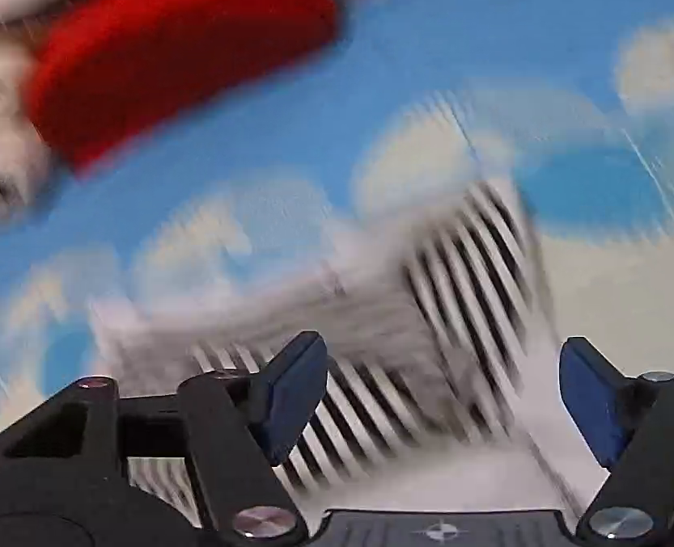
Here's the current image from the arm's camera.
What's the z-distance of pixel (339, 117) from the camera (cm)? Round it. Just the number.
78
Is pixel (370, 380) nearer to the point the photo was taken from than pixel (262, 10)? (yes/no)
Yes
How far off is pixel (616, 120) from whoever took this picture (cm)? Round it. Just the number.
52
